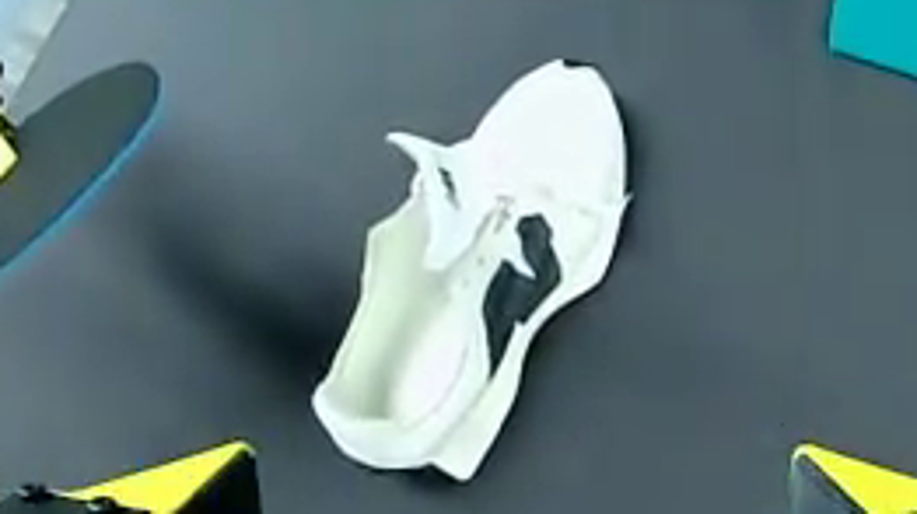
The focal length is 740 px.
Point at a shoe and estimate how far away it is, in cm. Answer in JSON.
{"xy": [498, 239], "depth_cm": 41.1}
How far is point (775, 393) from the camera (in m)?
0.41
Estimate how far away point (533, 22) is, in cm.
57.1
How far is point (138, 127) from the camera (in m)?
0.30
